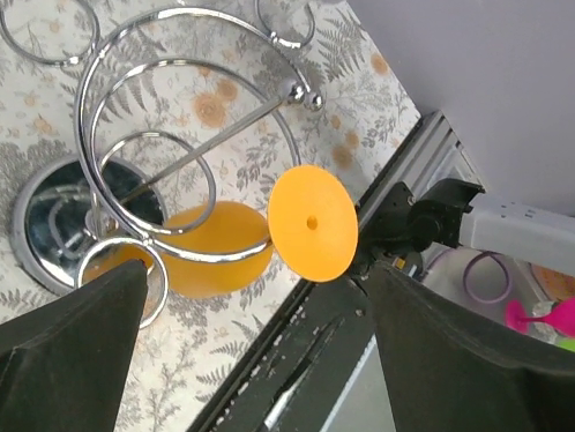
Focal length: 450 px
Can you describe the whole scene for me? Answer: A shiny wire stand with curved loops is seen from above, with smooth orange pieces around it. Two dark gripper fingers reach in from the bottom of the view. Black and pale grey equipment and a few pink items are visible on the right.
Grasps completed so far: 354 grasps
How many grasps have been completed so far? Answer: 354 grasps
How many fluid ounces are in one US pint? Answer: 16 US fluid ounces
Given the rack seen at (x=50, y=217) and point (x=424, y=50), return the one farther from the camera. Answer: point (x=424, y=50)
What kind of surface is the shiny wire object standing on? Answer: A light, patterned tabletop or cloth
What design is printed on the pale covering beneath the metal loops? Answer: It is printed with fern-like leaves, small reddish sprigs and tan flowers.
